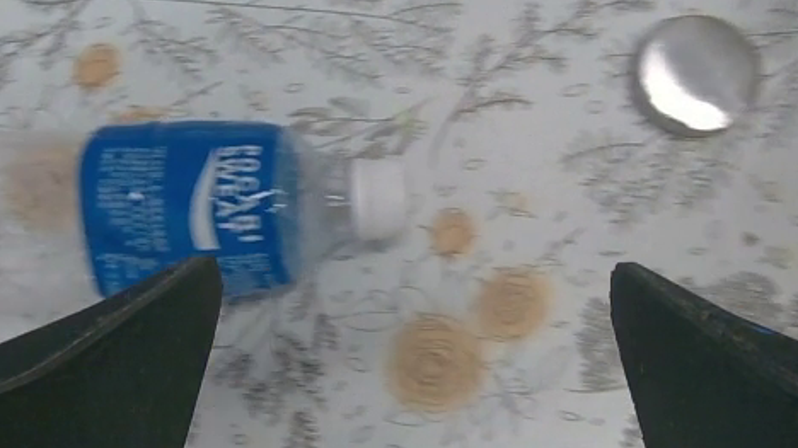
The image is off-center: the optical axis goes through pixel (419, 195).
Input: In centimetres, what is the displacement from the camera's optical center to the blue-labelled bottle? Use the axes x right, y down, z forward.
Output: [-17.6, 1.2, 28.5]
